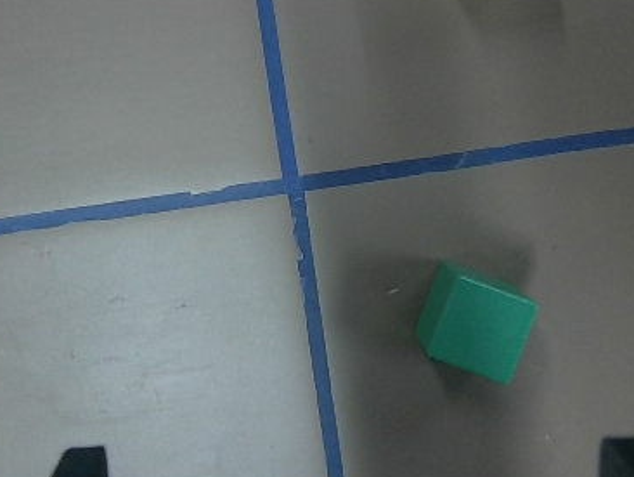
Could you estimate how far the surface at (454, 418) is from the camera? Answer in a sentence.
The estimated depth of the surface at (454, 418) from the camera is 516 millimeters.
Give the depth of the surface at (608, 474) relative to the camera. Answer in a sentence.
In this image, the depth of the surface at (608, 474) is roughly 147 millimeters.
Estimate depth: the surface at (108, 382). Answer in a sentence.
From the viewpoint of this photo, the surface at (108, 382) is 505 millimeters away.
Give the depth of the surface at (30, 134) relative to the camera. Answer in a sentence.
The z-distance from the camera to the surface at (30, 134) is 478 millimeters.
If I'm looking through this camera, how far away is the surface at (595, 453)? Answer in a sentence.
The surface at (595, 453) is at a depth of 523 millimeters.
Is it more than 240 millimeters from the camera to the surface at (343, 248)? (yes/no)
Yes
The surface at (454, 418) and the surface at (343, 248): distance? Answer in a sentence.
Taking depth into account, the surface at (454, 418) and the surface at (343, 248) are 128 millimeters apart.
